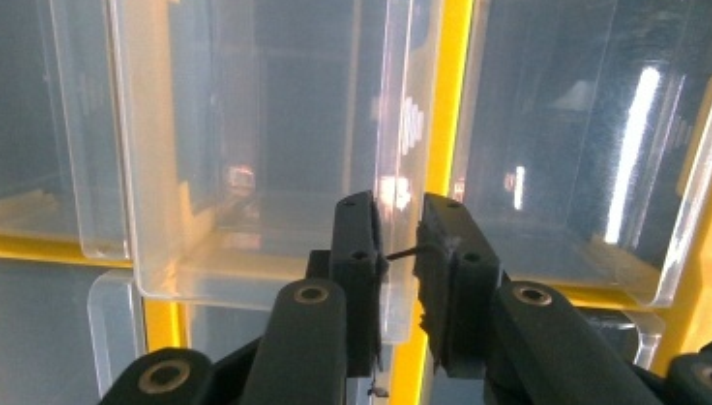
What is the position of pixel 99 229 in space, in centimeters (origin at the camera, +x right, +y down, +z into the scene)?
(-8.9, 0.9, 14.5)

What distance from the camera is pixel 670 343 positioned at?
147 millimetres

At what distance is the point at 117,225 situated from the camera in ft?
0.480

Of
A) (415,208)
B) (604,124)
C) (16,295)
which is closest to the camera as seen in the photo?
(415,208)

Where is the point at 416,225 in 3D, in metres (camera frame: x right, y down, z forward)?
(0.017, 0.006, 0.115)

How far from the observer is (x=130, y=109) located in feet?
0.429

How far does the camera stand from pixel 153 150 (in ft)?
0.470

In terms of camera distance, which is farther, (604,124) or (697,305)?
(604,124)

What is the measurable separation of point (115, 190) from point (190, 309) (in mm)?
54

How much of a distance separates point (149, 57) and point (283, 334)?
0.114 metres

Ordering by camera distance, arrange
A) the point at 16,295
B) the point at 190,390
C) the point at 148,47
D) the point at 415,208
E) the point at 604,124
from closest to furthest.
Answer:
the point at 190,390
the point at 415,208
the point at 148,47
the point at 16,295
the point at 604,124

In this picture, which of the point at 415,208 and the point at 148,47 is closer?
the point at 415,208

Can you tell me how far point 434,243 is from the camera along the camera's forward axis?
92 millimetres

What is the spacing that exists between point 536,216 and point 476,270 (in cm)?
15.6

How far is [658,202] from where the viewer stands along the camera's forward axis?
15.0 cm

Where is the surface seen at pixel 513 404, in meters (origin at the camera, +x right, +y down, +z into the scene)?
(0.025, 0.032, 0.067)

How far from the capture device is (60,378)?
0.175 m

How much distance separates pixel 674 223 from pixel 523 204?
78mm

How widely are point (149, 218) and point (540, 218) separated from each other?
180 millimetres

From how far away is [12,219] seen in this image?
0.162 meters

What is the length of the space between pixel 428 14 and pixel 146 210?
0.110m

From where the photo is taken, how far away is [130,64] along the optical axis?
0.421ft
